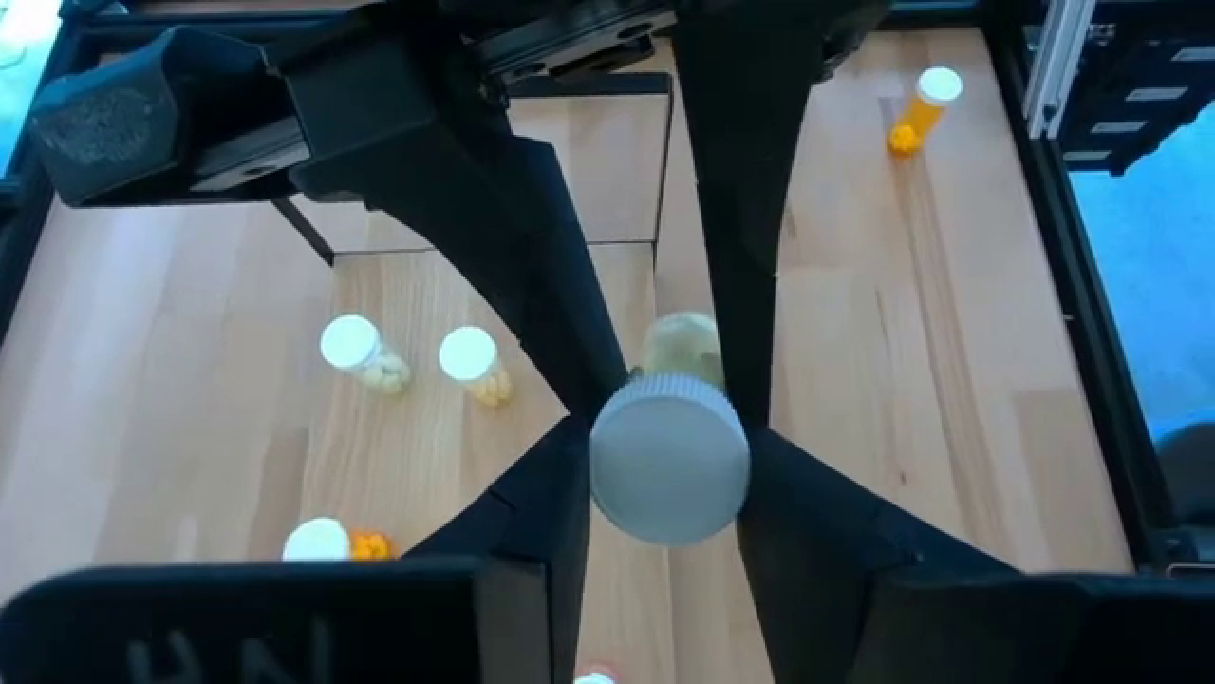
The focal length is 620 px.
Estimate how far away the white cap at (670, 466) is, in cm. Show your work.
True size ≈ 2.8 cm
Opposite edges: (670, 375), (670, 544)
Apparent size = 544 - 375 = 169 px
Distance from the camera = focal length · true size / apparent size = 620 · 2.8 / 169 = 10.3 cm
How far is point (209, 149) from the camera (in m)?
0.11
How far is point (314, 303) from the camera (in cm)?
42.5
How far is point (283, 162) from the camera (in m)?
0.12
